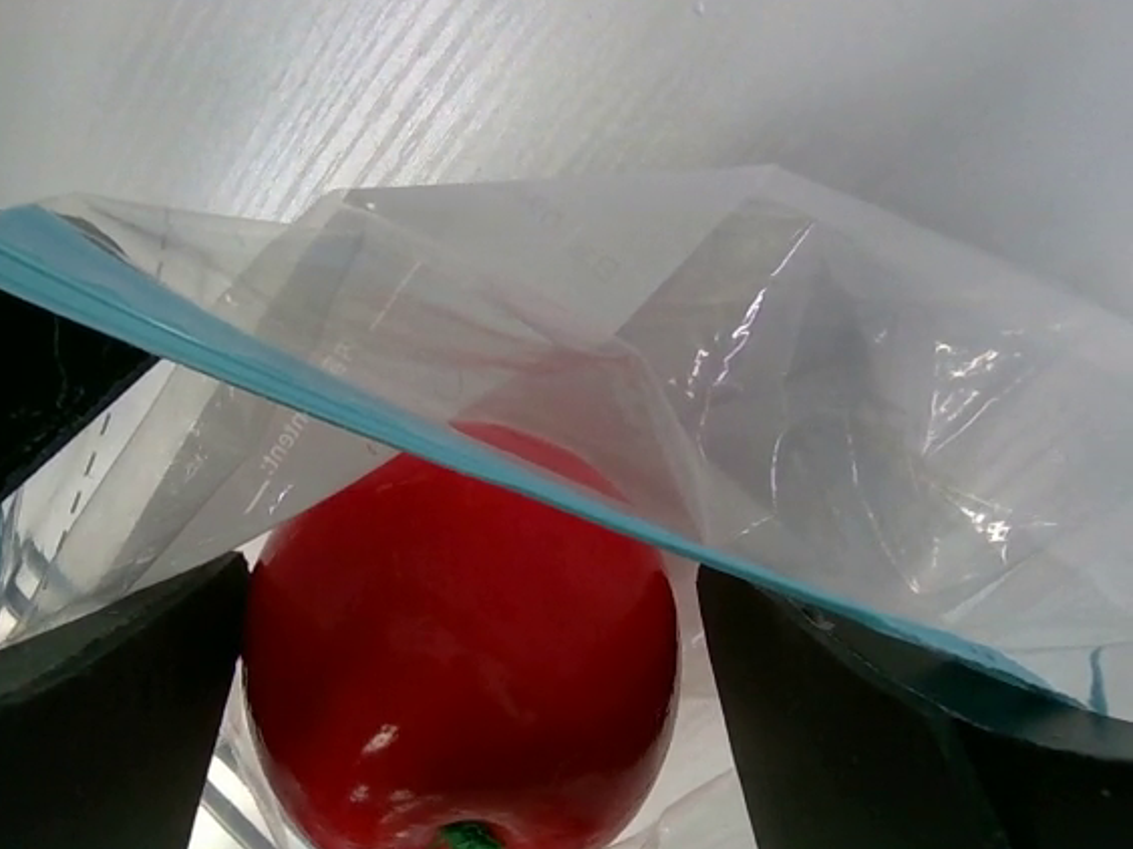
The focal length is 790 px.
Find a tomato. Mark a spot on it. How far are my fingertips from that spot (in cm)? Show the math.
Where the fingertips would meet: at (469, 566), depth: about 14.9 cm
Tomato: at (459, 674), depth: about 10.9 cm
Forward = object depth - fingertip depth = 10.9 - 14.9 = -4.0 cm
Right of the fingertips: about 0.0 cm
Down from the fingertips: about 1.0 cm
Total distance = sqrt(forward^2 + right^2 + down^2) = sqrt((-4.0)^2 + 0.0^2 + 1.0^2) = 4.1 cm
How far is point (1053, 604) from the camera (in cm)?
14.3
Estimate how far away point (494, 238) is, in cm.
16.2
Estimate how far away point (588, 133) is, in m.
0.151
